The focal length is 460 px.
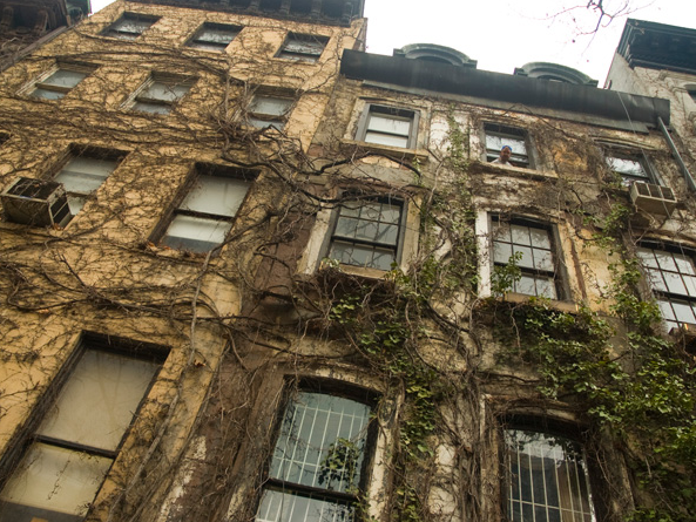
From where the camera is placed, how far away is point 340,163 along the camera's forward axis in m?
7.84

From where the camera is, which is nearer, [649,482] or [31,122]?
[649,482]

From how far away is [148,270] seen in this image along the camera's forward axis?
243 inches

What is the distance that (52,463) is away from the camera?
183 inches

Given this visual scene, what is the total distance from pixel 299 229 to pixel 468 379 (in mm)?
3213

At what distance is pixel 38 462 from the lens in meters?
4.64

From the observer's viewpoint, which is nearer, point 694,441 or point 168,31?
point 694,441

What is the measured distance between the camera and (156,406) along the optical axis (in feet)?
16.1

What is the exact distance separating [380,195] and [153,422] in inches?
188

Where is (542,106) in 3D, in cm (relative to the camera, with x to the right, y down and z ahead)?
(447, -357, 1085)

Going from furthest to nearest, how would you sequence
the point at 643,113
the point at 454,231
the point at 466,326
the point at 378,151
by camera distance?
the point at 643,113, the point at 378,151, the point at 454,231, the point at 466,326

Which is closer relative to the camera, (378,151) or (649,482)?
(649,482)

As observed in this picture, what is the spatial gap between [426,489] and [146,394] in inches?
126

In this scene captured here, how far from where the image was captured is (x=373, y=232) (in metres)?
7.50

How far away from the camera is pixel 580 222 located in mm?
7882

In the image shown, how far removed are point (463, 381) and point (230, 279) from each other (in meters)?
3.24

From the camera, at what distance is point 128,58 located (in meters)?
10.8

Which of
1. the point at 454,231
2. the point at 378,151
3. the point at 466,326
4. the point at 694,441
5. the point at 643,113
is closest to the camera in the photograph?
the point at 694,441

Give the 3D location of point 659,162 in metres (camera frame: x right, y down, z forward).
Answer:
(6.40, -2.03, 9.83)

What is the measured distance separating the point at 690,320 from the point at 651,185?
2.40 metres

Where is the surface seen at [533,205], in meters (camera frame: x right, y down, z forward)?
(3.17, -0.95, 8.09)

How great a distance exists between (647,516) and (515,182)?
18.6 feet

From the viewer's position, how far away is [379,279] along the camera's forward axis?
611 centimetres
